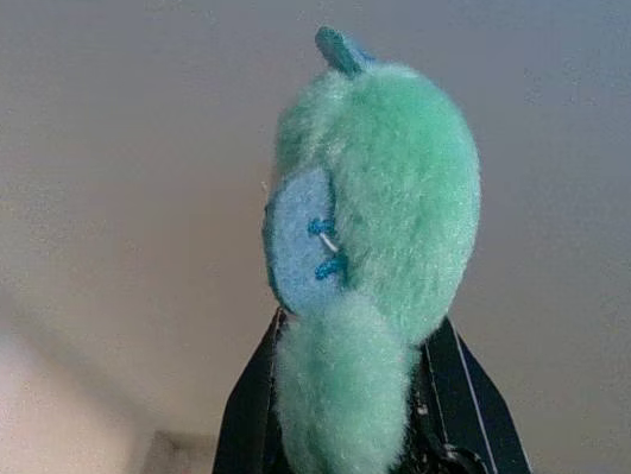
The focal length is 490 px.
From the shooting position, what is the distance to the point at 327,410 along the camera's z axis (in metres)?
0.062

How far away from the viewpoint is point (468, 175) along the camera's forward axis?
77 millimetres

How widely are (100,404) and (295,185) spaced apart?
2.682 feet

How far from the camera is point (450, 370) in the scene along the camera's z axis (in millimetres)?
77

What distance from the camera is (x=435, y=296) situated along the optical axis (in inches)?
2.78

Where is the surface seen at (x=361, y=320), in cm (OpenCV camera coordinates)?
(0.6, 1.1, 6.5)

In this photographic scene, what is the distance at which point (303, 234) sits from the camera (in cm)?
7.0

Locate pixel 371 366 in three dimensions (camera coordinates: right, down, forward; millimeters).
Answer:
(7, 17, 63)

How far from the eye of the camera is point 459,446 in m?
0.066

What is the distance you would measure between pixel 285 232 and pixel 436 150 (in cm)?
2.7

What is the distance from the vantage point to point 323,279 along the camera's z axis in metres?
0.069

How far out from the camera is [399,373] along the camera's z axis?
0.066m

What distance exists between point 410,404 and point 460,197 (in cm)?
3.2

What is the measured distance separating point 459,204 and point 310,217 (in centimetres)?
2.3

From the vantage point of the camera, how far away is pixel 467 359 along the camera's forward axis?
0.261 feet

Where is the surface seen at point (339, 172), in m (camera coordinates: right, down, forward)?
(0.004, -0.009, 0.072)

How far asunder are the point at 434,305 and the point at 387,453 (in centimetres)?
2.1
